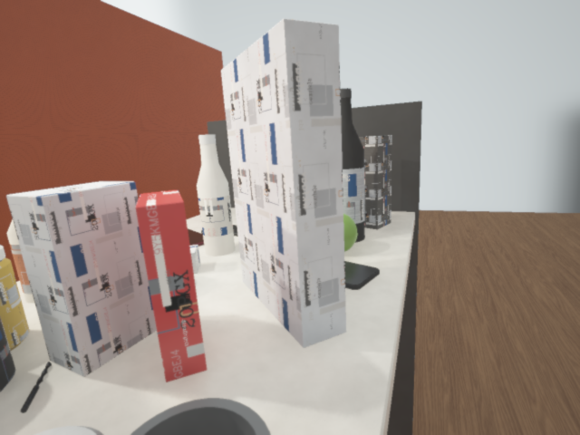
Camera-to-bottle at [214, 201] range? Answer: 24.2 in, roughly.
For this image, is the point at [475, 275] less than 200 in away from the camera? Answer: Yes
Which has the larger distance to the camera, the box at [171, 283] or the point at [202, 241]? Answer: That would be the point at [202, 241].
Quick one: how much further out is the point at [462, 283] than the point at [285, 239]? Answer: It's 79.5 in farther away.
Work out how far the point at [44, 328] is from the camera's viewpoint. Answer: Roughly 13.1 in from the viewpoint.
